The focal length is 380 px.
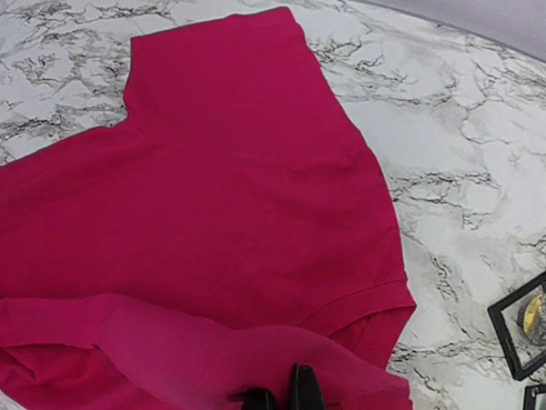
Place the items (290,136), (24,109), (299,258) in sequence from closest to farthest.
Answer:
(299,258) < (290,136) < (24,109)

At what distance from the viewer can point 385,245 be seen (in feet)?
0.913

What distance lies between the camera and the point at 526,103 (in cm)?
33.3

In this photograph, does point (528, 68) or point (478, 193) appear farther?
point (528, 68)

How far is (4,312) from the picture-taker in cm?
24.3

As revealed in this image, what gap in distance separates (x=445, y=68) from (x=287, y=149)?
191 millimetres

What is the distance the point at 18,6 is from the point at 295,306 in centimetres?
52.3

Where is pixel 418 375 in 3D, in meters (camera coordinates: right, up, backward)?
(0.110, -0.128, -0.256)

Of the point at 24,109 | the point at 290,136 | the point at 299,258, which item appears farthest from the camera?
the point at 24,109

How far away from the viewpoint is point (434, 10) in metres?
0.368

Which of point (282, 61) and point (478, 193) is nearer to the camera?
point (478, 193)

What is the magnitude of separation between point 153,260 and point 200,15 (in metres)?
0.261

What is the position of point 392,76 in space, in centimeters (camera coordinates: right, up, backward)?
(11.5, 12.3, -34.1)

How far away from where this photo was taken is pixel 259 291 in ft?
0.901

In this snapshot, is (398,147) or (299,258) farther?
(398,147)

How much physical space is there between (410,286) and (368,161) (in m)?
0.104

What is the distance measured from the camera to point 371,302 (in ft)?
0.854

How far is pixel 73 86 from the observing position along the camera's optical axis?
345mm

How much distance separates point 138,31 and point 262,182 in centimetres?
22.6

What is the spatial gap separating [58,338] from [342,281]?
217 mm

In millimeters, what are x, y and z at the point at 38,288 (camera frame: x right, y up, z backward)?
(-197, -71, -275)

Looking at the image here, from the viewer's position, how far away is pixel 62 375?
0.245m

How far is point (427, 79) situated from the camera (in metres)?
0.340
